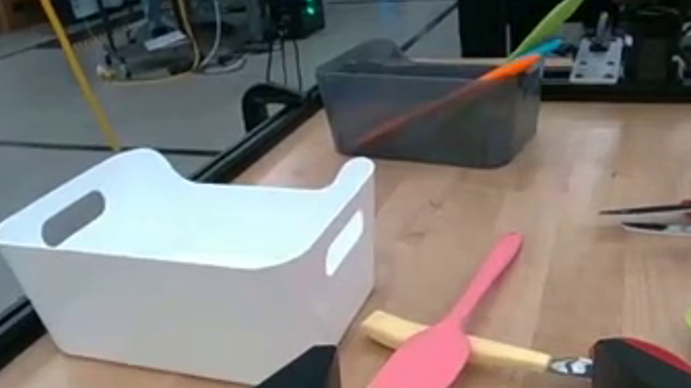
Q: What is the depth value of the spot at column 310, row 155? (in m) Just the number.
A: 0.639
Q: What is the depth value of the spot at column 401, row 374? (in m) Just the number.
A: 0.305
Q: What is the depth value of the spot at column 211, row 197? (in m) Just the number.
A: 0.443
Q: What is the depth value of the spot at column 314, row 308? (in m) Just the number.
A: 0.346
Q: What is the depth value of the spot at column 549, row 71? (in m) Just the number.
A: 0.742
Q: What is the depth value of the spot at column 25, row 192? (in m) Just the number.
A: 2.728
